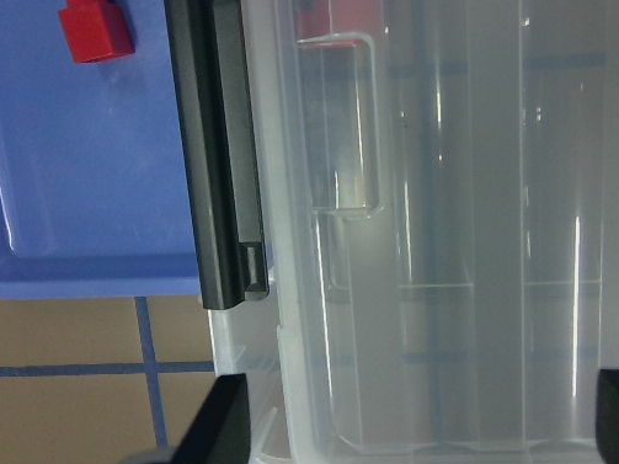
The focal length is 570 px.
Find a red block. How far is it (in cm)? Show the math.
Pixel: (91, 20)
Edges: (63, 28), (119, 9)
Span in the image = √((119 - 63)² + (28 - 9)²) = 59 px
Real span ≈ 4.0 cm
Depth = focal length · real span / span in the image = 570 · 4.0 / 59 = 38.6 cm
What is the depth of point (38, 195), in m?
0.453
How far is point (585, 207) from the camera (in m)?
0.442
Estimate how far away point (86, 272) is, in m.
0.452
